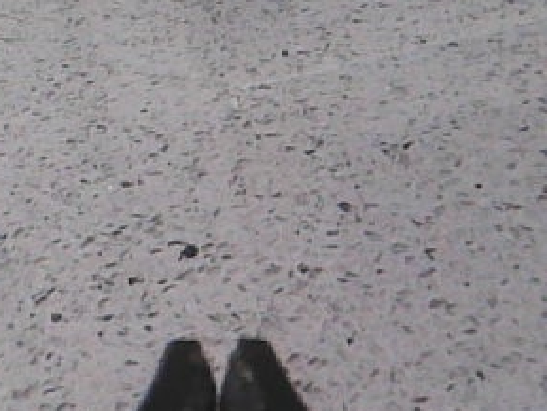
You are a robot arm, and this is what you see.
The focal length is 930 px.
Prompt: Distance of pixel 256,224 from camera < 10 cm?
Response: no

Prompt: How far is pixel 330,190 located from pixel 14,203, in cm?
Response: 7.8 cm or so.

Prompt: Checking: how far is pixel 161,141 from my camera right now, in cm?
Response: Pixel 161,141 sits about 23.6 cm away.

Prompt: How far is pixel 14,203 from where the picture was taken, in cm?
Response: Approximately 22.6 cm.

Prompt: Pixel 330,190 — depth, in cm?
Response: 21.0 cm or so.

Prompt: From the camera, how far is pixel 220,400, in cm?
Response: I'd say 9.7 cm.

